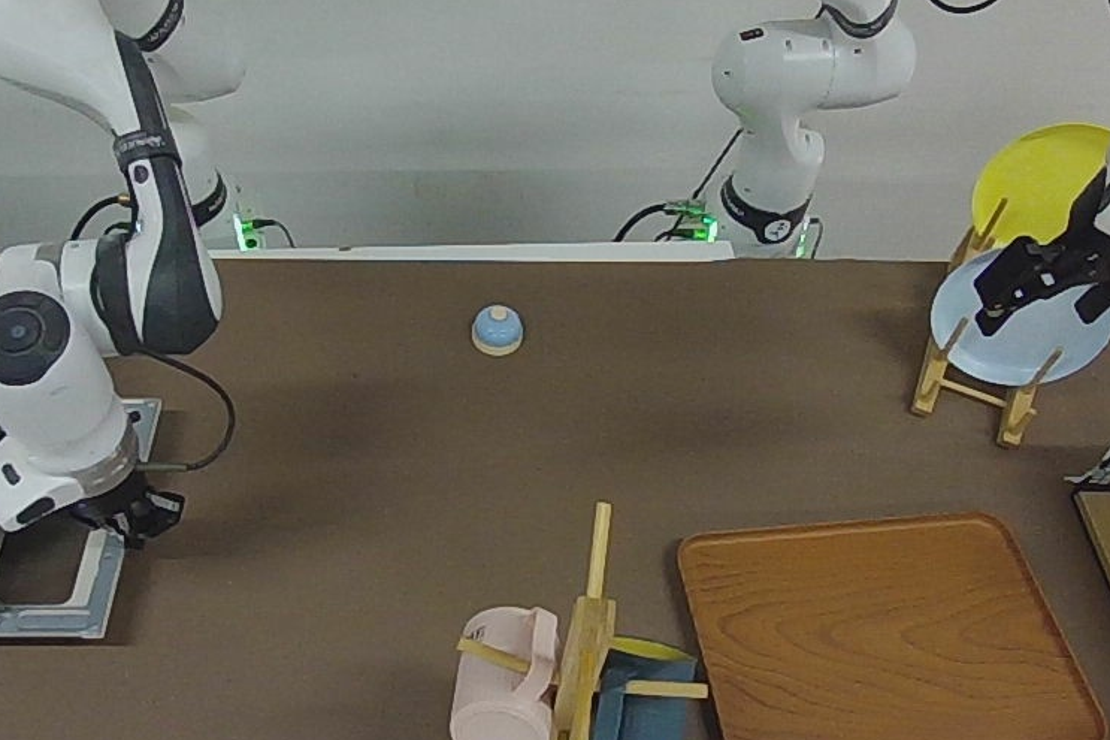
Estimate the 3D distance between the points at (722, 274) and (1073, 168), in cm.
41.8
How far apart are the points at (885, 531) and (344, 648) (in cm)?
59.2
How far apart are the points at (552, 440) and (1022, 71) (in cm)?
136.8
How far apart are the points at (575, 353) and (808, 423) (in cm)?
29.0
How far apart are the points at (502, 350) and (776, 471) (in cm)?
35.5
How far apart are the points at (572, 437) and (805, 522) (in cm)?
27.4
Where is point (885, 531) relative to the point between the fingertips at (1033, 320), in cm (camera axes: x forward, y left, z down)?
22.5, 2.3, 20.0
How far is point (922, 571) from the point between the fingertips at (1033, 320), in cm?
31.5
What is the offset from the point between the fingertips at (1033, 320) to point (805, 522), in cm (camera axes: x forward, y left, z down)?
23.0, 10.7, 19.1
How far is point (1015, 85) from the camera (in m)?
1.773
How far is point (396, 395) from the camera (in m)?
1.110
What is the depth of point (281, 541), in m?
0.990
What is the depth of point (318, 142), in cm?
182.4
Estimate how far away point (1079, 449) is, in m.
1.083
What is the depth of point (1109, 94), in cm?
180.5
